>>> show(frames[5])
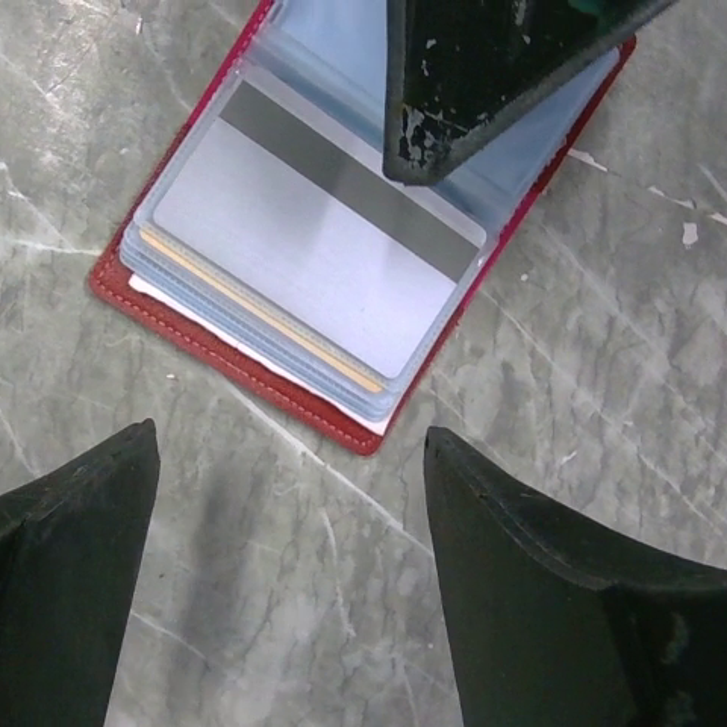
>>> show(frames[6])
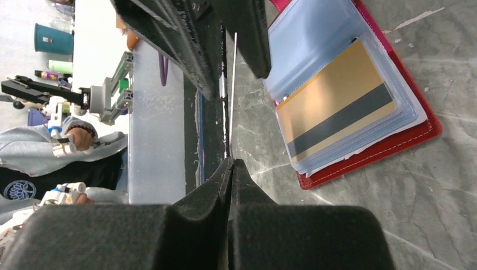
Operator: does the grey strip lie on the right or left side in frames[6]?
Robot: right
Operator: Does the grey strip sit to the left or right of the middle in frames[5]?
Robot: left
